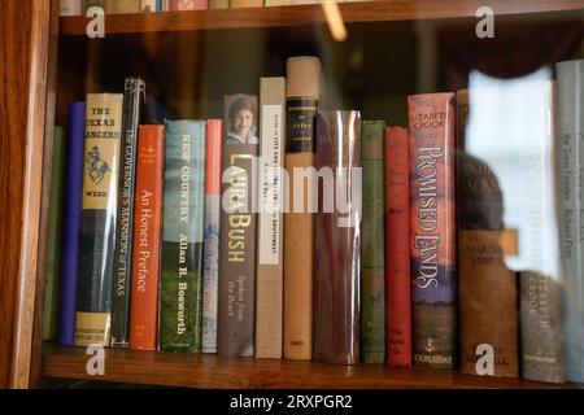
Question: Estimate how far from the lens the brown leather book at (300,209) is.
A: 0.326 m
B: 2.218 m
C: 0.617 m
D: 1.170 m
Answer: C: 0.617 m

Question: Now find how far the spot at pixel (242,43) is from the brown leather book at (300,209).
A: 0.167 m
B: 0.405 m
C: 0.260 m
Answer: A: 0.167 m

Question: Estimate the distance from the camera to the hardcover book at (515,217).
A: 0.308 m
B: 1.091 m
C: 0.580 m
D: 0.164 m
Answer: C: 0.580 m

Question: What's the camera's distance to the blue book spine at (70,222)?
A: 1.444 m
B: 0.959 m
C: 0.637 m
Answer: C: 0.637 m

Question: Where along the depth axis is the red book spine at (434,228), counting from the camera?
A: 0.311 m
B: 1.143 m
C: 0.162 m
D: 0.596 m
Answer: D: 0.596 m

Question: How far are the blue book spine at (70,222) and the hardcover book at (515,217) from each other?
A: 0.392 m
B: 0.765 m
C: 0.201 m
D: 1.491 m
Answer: A: 0.392 m

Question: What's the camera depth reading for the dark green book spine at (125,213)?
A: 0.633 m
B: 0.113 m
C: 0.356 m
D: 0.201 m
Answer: A: 0.633 m

